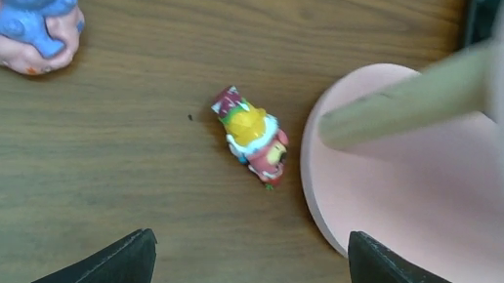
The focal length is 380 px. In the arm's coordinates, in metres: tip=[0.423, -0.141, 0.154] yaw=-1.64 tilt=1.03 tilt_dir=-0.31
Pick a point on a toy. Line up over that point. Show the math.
Toy: pixel (256, 139)
Where the gripper would land: (186, 235)
Error right in the picture ~ 0.039 m
Error up in the picture ~ 0.066 m
Picture right, in the arm's axes = (cos(yaw), sin(yaw)) = (cos(-1.64), sin(-1.64)) = (-0.069, -0.998)
Picture up, in the arm's axes = (-sin(yaw), cos(yaw)) = (0.998, -0.069)
Move = error right * picture right + error up * picture up = 0.039 * (-0.069, -0.998) + 0.066 * (0.998, -0.069) = (0.063, -0.043) m
Target = tip + move = (0.423, -0.141) + (0.063, -0.043) = (0.486, -0.184) m
Length of the move = sqrt(0.063**2 + (-0.043)**2) = 0.076 m
Already lined up (within 0.02 m)? 0.076 >= 0.02, so no
